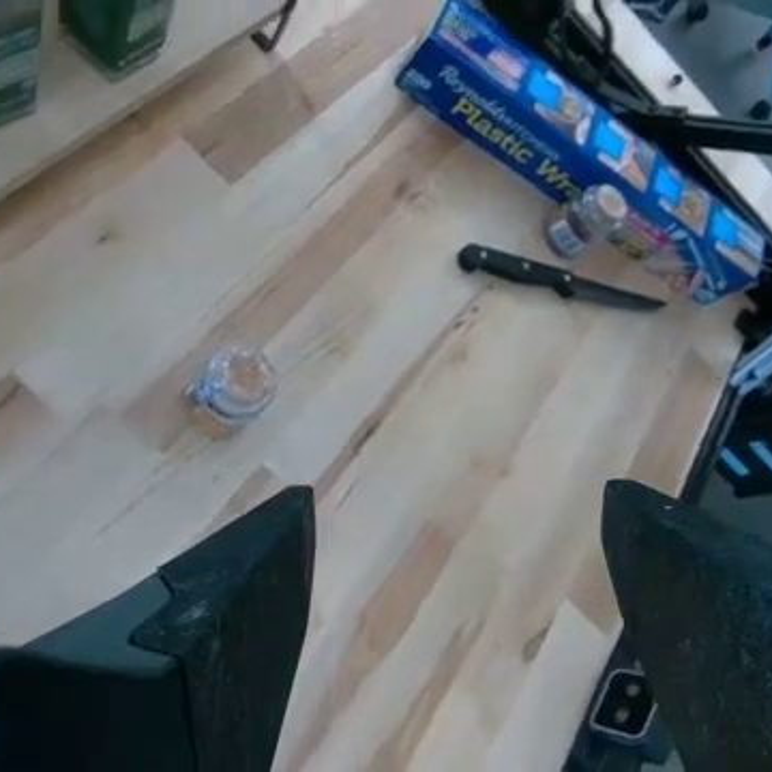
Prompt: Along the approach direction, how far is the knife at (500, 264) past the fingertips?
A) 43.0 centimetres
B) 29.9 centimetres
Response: A)

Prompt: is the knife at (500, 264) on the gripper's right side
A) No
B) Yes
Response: B)

